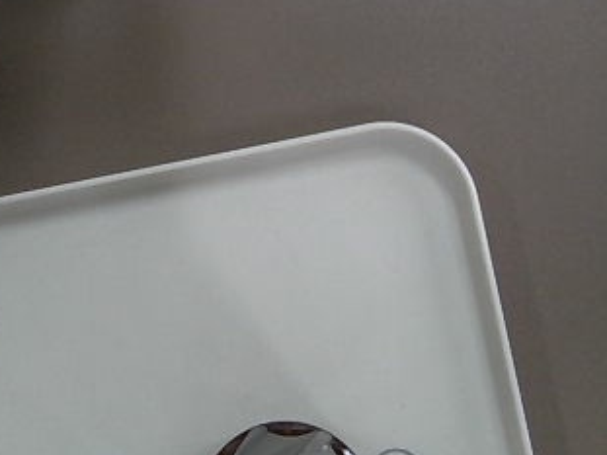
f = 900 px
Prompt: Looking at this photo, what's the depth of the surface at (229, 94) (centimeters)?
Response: 35.1

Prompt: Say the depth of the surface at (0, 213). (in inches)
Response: 13.5

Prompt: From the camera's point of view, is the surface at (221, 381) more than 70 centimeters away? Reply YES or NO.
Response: NO.

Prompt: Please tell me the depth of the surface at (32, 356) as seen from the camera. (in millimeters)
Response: 341

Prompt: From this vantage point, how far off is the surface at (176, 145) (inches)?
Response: 13.8

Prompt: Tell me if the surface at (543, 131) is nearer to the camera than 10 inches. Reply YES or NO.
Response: NO.

